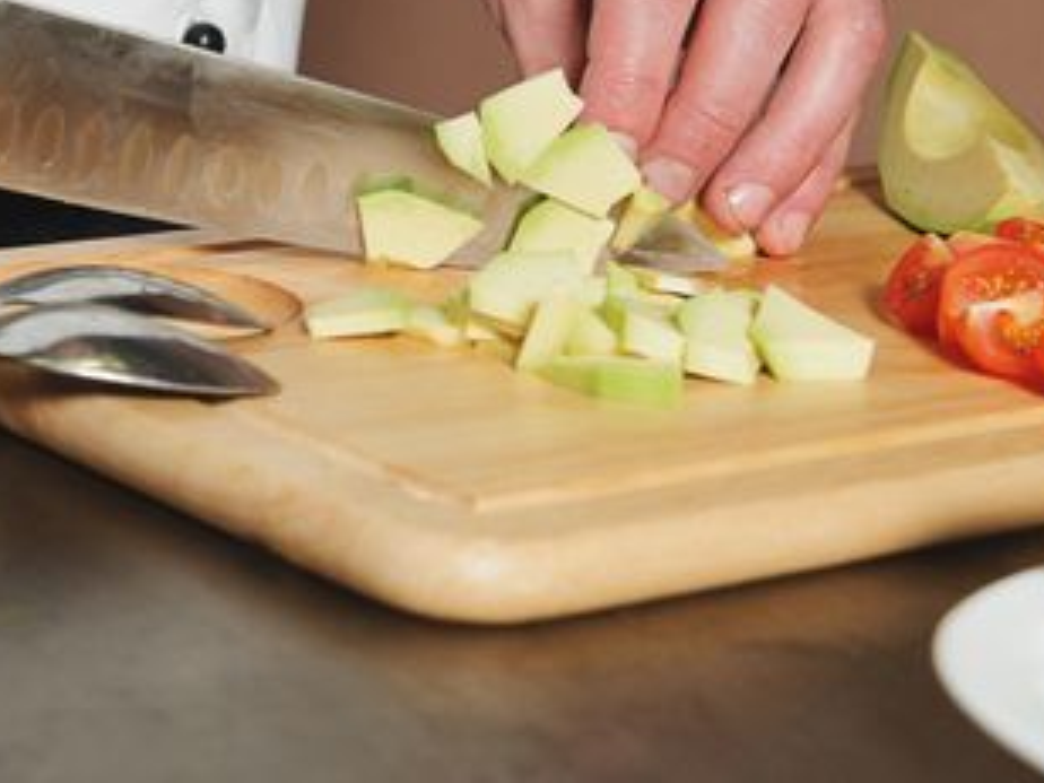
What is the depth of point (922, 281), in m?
0.921
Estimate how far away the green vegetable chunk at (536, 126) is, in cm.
96.1
